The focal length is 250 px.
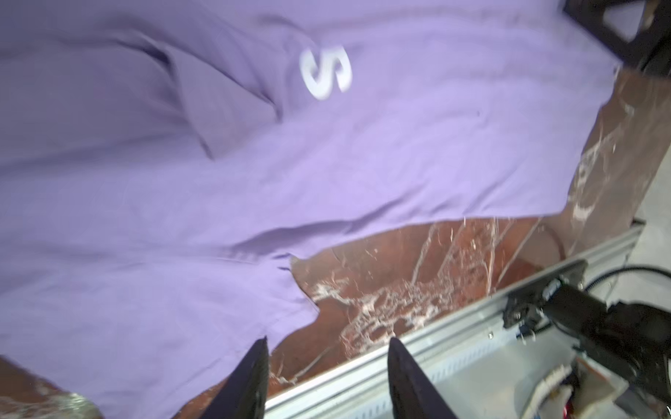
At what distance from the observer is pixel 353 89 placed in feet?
0.57

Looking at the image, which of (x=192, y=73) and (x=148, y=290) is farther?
(x=148, y=290)

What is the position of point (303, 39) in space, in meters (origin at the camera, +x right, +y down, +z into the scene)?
(-0.019, -0.096, 0.151)

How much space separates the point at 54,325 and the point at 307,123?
0.20m

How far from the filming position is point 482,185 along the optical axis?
0.894ft

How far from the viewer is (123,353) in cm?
17.0

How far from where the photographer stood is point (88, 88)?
11.8 cm

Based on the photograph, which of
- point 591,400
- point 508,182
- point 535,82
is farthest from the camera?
point 591,400

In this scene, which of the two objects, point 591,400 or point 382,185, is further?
point 591,400

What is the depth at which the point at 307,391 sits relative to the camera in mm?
269

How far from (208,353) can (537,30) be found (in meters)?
0.39

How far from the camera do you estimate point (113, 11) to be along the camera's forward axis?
0.370ft

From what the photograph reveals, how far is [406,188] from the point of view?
0.23 m

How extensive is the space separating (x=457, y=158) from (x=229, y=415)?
9.81 inches

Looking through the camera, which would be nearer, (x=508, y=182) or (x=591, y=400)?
(x=508, y=182)

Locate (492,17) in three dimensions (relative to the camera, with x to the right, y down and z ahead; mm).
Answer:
(124, -142, 202)

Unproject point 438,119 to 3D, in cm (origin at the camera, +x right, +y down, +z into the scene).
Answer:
(8.7, -7.2, 21.5)

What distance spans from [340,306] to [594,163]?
1.328 feet

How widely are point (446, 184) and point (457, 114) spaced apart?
0.201ft

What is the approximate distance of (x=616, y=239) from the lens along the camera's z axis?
0.50 metres

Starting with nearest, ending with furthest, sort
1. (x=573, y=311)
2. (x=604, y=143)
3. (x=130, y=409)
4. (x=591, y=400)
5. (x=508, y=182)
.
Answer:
1. (x=130, y=409)
2. (x=508, y=182)
3. (x=604, y=143)
4. (x=573, y=311)
5. (x=591, y=400)

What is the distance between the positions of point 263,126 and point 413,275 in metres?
0.21

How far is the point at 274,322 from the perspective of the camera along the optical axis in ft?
0.71
